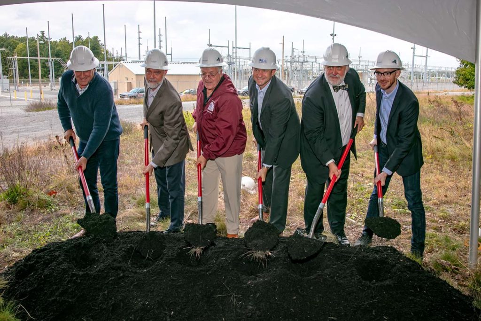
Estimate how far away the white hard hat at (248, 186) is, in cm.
576.2
